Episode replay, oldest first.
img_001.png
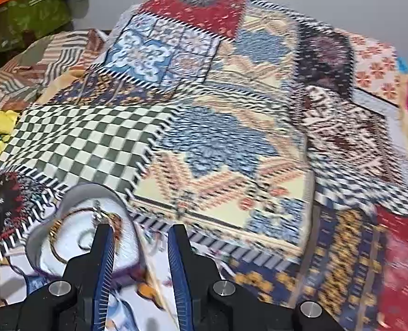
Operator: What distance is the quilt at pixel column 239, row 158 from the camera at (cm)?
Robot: The quilt at pixel column 239, row 158 is at a depth of 29.7 cm.
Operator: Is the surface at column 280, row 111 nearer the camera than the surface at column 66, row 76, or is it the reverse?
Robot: For the surface at column 280, row 111 versus the surface at column 66, row 76, closer to the camera is the surface at column 280, row 111.
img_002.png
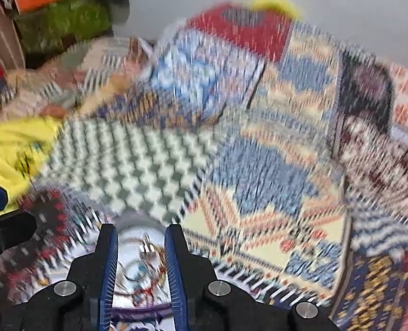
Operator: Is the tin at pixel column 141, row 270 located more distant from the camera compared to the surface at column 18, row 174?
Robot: No.
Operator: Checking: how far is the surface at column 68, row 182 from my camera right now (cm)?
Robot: The distance from the camera to the surface at column 68, row 182 is 31.7 cm.
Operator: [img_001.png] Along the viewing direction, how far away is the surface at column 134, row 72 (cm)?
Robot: From where the picture was taken, the surface at column 134, row 72 is about 52.1 cm away.
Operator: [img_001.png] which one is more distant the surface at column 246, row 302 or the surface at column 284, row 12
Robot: Between the surface at column 246, row 302 and the surface at column 284, row 12, the greater distance from the camera belongs to the surface at column 284, row 12.
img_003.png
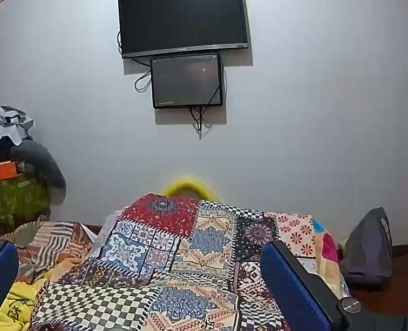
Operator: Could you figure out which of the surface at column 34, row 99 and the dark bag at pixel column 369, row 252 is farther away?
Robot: When the surface at column 34, row 99 and the dark bag at pixel column 369, row 252 are compared by camera distance, the farther is the surface at column 34, row 99.
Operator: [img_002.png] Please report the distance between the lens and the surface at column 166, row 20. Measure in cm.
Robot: The distance between the lens and the surface at column 166, row 20 is 151.5 cm.
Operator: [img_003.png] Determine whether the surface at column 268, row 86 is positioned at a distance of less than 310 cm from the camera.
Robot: Yes.
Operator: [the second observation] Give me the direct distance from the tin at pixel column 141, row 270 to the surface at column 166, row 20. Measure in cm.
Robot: Straight-line distance, the tin at pixel column 141, row 270 to the surface at column 166, row 20: 158.8 cm.
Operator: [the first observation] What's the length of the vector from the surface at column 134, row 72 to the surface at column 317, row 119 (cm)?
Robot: Straight-line distance, the surface at column 134, row 72 to the surface at column 317, row 119: 35.5 cm.
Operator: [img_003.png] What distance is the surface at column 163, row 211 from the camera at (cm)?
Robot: The surface at column 163, row 211 lies at roughly 97.8 cm from the camera.
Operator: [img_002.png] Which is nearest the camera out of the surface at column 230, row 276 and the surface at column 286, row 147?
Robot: Checking the surface at column 230, row 276 against the surface at column 286, row 147, the one with less depth is the surface at column 230, row 276.
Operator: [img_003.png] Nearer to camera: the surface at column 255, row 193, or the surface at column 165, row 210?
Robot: When the surface at column 255, row 193 and the surface at column 165, row 210 are compared by distance to the camera, the closer is the surface at column 165, row 210.
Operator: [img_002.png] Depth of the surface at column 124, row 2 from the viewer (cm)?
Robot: The estimated depth of the surface at column 124, row 2 from the camera is 149.5 cm.
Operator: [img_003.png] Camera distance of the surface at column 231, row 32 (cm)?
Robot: Relative to the camera, the surface at column 231, row 32 sits at a depth of 145.1 cm.
